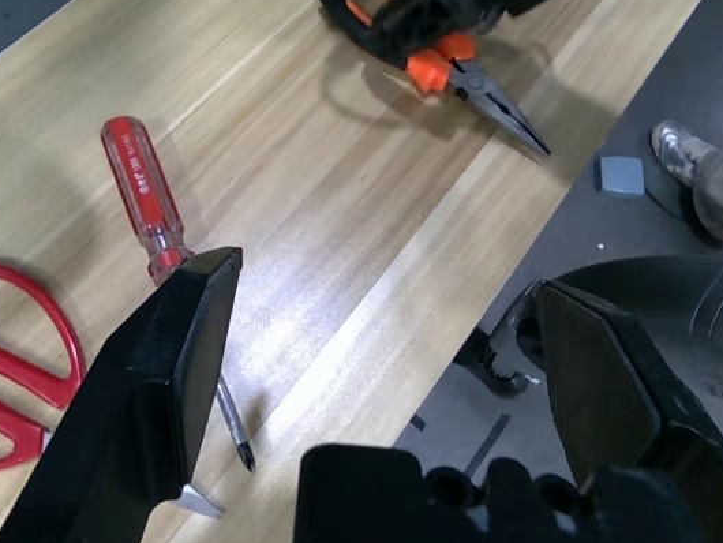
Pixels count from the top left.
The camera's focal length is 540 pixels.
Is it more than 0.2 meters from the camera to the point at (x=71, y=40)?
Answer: Yes
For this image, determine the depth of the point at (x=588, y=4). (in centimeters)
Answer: 32.7 centimeters.
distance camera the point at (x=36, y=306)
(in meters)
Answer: Around 0.261 meters.
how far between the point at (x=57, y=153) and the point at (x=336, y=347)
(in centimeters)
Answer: I get 18.4 centimeters.
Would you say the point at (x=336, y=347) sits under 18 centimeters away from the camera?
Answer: No
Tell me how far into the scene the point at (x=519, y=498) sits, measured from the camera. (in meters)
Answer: I'd say 0.061 meters.
